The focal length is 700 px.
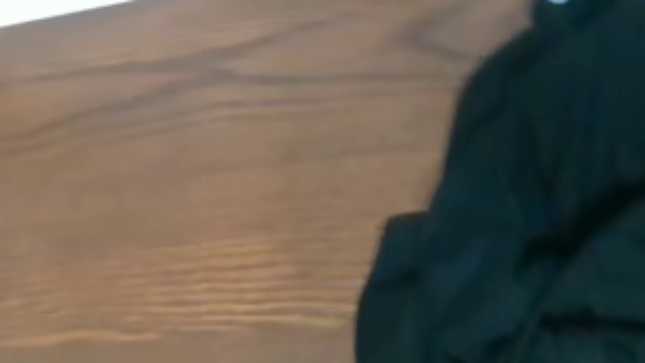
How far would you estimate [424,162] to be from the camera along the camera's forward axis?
0.585m

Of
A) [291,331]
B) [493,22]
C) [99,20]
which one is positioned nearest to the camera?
[291,331]

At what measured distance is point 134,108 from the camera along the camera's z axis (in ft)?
2.280

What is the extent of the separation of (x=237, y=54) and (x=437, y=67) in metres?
0.195

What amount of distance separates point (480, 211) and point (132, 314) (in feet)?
1.031

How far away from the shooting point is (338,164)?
0.609m

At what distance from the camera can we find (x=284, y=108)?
64.4 cm

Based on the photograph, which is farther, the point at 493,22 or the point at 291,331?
the point at 493,22

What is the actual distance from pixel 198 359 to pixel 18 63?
0.398 metres

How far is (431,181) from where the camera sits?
57.8cm

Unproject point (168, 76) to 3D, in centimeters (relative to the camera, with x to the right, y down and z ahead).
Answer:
(-15.0, -10.3, 69.7)

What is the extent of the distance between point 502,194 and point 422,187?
7.4 centimetres

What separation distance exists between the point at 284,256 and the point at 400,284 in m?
0.109

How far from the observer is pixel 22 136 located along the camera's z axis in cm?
72.3

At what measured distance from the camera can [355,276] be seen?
1.862 feet

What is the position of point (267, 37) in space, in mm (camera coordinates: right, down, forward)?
(-52, -137, 679)

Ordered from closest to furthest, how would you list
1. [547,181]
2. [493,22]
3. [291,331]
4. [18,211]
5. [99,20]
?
[547,181], [291,331], [493,22], [18,211], [99,20]

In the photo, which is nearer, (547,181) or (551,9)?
(547,181)

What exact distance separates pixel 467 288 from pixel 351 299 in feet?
0.337

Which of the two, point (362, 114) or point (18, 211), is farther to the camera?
point (18, 211)

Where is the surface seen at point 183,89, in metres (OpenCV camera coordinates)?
(-0.134, -0.089, 0.686)

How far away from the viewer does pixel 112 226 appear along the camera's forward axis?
65.3cm

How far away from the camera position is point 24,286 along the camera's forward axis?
25.83 inches
